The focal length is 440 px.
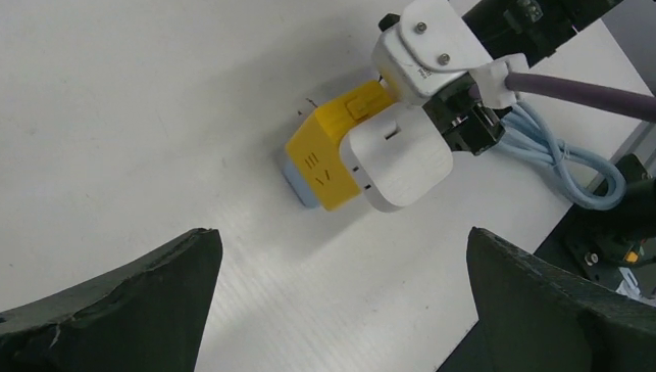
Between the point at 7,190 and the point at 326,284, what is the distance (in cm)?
22.0

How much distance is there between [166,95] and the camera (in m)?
0.33

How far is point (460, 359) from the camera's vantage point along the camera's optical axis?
1.225ft

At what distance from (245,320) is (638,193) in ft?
1.31

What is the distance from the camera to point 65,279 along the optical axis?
0.28m

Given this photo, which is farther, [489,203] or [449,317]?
[489,203]

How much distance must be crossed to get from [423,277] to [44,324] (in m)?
0.35

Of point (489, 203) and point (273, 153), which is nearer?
point (273, 153)

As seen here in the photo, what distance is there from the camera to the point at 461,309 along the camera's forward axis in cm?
39.1

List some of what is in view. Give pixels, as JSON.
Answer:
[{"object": "yellow socket cube", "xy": [320, 153]}]

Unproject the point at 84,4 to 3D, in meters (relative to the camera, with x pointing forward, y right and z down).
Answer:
(0.320, -0.172, -0.129)

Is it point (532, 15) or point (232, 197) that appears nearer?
point (532, 15)

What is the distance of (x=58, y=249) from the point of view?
0.909 feet

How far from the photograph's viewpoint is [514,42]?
0.861ft

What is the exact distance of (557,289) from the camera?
0.09 meters

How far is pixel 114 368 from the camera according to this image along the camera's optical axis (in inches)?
3.40

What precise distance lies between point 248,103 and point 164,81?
6.3 cm

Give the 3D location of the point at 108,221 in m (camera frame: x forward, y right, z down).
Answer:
(0.292, -0.140, 0.022)
